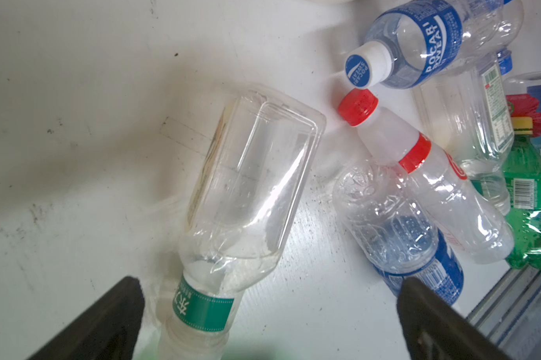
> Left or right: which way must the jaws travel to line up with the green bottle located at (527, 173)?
right
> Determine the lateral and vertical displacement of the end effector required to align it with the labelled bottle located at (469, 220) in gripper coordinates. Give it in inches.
right by 6.9 in and down by 2.9 in
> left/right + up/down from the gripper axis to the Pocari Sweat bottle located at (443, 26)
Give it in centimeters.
right by 13.0 cm and up by 7.2 cm
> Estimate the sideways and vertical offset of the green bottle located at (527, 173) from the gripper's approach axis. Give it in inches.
right by 11.1 in and down by 2.8 in
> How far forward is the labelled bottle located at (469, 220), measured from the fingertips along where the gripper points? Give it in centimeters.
11.4 cm
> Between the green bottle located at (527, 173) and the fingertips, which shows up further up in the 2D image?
the green bottle located at (527, 173)
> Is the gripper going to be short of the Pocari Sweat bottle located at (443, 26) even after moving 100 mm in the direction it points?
yes
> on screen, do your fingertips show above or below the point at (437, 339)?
above
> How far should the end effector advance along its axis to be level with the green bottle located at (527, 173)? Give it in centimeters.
18.0 cm
